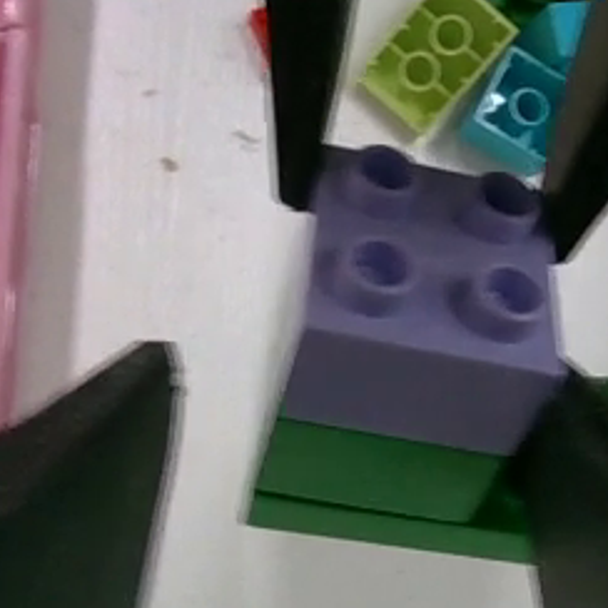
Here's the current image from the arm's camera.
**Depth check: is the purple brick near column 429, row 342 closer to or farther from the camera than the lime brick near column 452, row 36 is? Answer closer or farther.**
closer

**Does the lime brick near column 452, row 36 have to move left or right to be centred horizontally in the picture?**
left

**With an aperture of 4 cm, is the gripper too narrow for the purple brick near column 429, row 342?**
No

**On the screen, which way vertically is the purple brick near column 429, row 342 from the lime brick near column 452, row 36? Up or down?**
down

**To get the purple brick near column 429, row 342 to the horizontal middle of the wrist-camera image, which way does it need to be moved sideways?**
left

